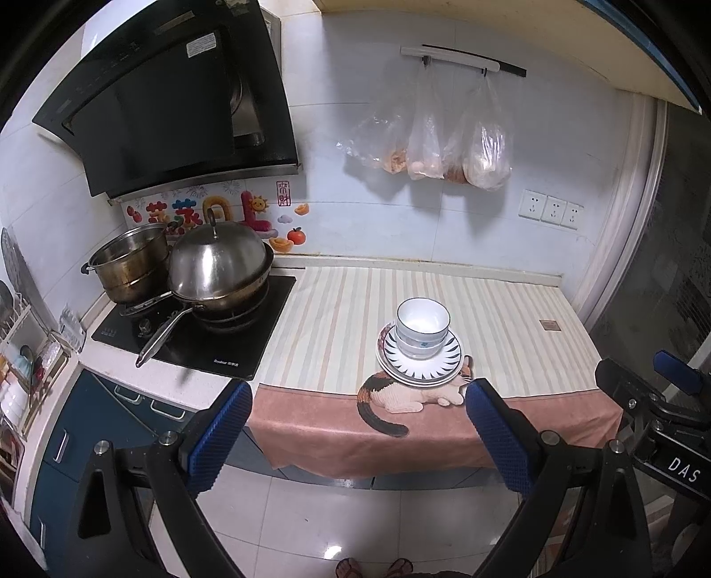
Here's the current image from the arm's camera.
<question>What's the actual width across the bowl at (423, 319) in cm? Roughly is fine. Answer in a sentence.</question>
<answer>The span of the bowl at (423, 319) from edge to edge is 12 cm.</answer>
<question>How far back from the lens is the dark stove in cm? Roughly is fine. Answer in a sentence.</question>
<answer>The camera sees the dark stove at a depth of 63 cm.</answer>
<question>dist the bowl at (423, 319) to the dark stove at (233, 354) in cm? Roughly is fine. Answer in a sentence.</question>
<answer>The distance separating the bowl at (423, 319) and the dark stove at (233, 354) is roughly 47 cm.</answer>
